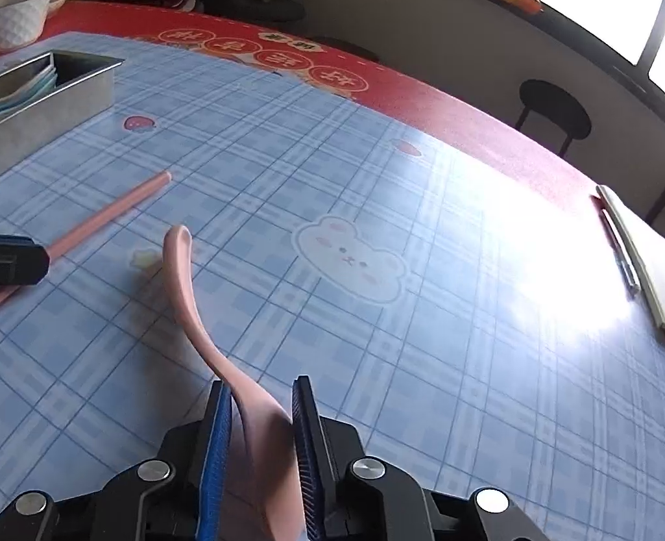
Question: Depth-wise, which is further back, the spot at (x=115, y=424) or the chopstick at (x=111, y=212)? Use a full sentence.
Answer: Of the spot at (x=115, y=424) and the chopstick at (x=111, y=212), the camera is farther from the chopstick at (x=111, y=212).

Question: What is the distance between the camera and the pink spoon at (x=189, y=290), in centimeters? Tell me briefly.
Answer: The pink spoon at (x=189, y=290) sits 15.9 centimeters from the camera.

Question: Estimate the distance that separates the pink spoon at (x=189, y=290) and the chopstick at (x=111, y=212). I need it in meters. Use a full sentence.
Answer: Between the pink spoon at (x=189, y=290) and the chopstick at (x=111, y=212), the distance is 0.076 meters.

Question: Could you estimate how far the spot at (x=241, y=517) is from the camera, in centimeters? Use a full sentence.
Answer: Along the camera's viewing axis, the spot at (x=241, y=517) is 11.6 centimeters out.

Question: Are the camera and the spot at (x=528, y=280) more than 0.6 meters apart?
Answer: No.

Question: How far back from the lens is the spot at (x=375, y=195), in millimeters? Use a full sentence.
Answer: The camera is separated from the spot at (x=375, y=195) by 273 millimeters.

